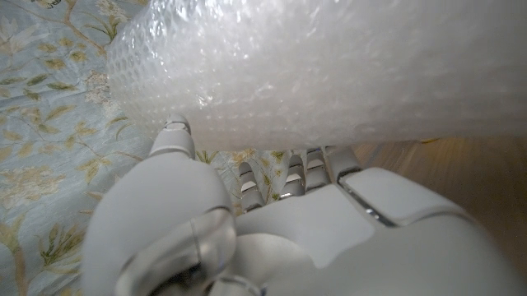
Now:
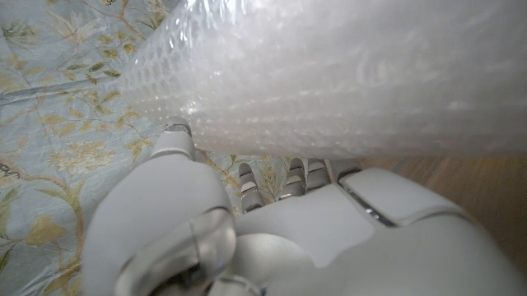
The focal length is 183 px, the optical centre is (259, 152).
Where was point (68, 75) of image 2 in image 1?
[1, 91]
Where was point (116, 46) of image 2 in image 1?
[62, 55]
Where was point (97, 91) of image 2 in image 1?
[39, 108]
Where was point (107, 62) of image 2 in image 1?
[51, 73]
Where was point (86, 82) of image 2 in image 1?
[23, 98]
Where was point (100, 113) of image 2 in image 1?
[44, 132]
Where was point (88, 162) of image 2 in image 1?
[29, 191]
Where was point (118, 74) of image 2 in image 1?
[67, 87]
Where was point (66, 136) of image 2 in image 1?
out of view
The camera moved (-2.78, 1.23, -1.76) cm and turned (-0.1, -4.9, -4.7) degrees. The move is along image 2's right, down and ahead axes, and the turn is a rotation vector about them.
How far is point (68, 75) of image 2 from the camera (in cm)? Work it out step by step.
In image 1: (1, 91)
Lens distortion: small, but non-square pixels can throw off triangulation
Depth ~ 41.8 cm
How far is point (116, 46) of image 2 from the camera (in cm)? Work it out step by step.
In image 1: (62, 55)
Lens distortion: small, but non-square pixels can throw off triangulation
Depth ~ 49.3 cm
